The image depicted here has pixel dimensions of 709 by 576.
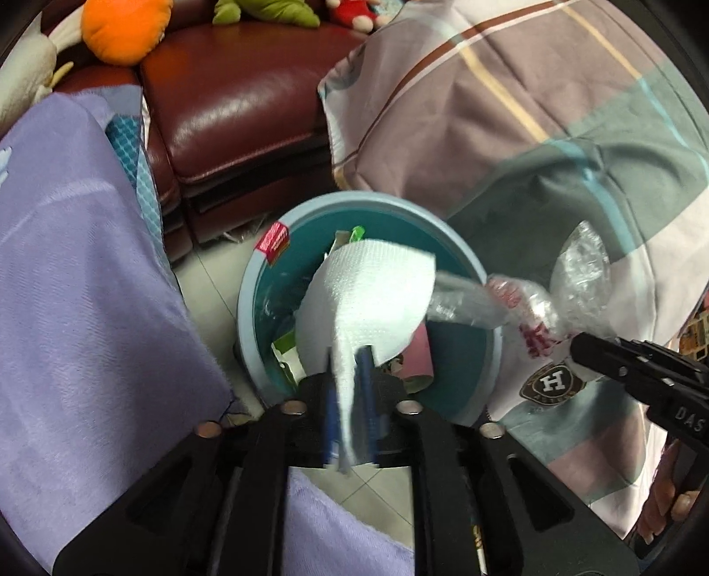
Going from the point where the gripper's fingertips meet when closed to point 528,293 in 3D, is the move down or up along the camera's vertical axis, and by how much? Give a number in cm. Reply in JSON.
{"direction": "up", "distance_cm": 3.2}

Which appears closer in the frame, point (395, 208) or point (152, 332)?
point (152, 332)

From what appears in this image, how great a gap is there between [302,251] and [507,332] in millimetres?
221

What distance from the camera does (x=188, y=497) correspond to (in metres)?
0.039

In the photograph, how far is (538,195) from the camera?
19.7cm

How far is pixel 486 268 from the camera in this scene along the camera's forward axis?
26.2cm

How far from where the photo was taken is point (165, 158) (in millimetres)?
254

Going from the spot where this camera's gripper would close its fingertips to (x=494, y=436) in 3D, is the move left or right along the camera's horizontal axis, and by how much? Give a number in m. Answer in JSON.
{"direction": "right", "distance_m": 0.042}

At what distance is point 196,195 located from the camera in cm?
36.6

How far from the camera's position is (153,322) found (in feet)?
0.433

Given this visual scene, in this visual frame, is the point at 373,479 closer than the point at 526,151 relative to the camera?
No

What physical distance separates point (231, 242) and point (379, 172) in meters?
0.504

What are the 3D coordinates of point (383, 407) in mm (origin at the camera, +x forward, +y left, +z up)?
(81, -12, -38)

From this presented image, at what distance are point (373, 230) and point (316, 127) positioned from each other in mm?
234

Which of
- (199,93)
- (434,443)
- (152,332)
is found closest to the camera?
(434,443)

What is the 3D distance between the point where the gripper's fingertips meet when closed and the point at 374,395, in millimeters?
45

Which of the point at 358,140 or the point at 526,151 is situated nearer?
the point at 526,151

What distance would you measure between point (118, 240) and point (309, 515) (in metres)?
0.219

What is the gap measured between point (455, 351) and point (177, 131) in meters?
0.431

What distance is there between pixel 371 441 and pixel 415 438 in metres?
0.013

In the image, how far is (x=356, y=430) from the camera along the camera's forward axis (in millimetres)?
88

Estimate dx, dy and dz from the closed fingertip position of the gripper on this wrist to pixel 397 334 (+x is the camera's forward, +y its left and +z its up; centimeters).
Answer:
(0.2, -2.6, 1.2)

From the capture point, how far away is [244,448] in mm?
65

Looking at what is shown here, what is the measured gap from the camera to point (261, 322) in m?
0.203

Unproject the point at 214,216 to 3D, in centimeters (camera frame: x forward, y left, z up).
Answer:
(44.4, 24.1, 13.2)

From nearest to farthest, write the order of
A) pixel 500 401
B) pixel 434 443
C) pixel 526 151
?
1. pixel 434 443
2. pixel 526 151
3. pixel 500 401

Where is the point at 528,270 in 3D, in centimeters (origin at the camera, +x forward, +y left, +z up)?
(22.1, -17.6, 1.7)
